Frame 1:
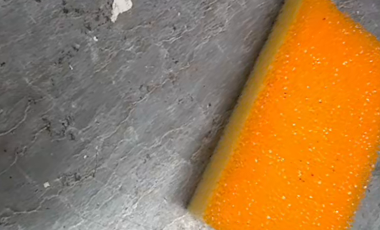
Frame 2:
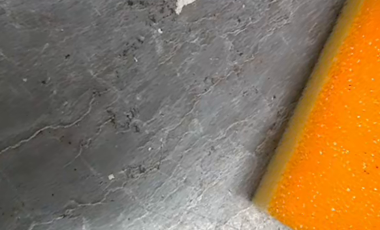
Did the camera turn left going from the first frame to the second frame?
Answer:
yes
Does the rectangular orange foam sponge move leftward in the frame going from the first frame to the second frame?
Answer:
no
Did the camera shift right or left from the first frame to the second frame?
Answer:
left
